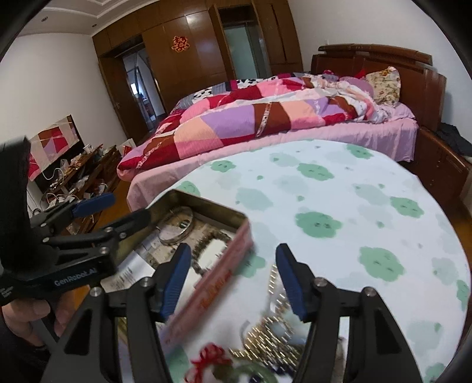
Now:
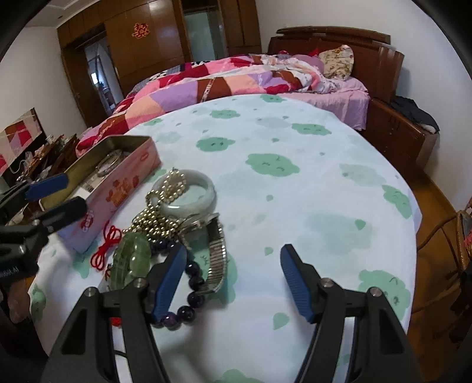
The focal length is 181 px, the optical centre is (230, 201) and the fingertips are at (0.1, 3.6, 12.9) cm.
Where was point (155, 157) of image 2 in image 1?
[249, 238]
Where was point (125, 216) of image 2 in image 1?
[221, 325]
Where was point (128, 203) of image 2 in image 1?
[221, 306]
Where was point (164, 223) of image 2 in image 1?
[289, 352]
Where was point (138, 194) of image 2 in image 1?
[234, 295]
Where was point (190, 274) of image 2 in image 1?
out of view
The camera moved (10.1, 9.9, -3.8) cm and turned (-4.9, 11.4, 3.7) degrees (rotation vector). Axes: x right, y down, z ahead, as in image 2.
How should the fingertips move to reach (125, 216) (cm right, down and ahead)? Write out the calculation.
Same point in image 1: (221, 325)
Lens distortion: too large to triangulate
Depth by eye ≈ 20.4 cm
Right of the camera ≈ -13.5 cm
Down from the camera ≈ 2.0 cm
Offset = (right, down, depth) - fingertips = (-13.5, 2.0, 20.4) - (0.1, 3.6, 12.9) = (-13.6, -1.6, 7.5) cm
Would closing now pinch that exact spot? no
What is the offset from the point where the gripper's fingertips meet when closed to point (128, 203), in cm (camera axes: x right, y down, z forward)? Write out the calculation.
Same point in image 1: (221, 306)
Lens distortion: too large to triangulate
Depth by eye ≈ 21.9 cm
Right of the camera ≈ -13.9 cm
Down from the camera ≈ 0.4 cm
Offset = (right, down, depth) - fingertips = (-13.9, 0.4, 21.9) - (0.1, 3.6, 12.9) = (-14.0, -3.2, 9.0) cm
Would closing now pinch that exact spot? no
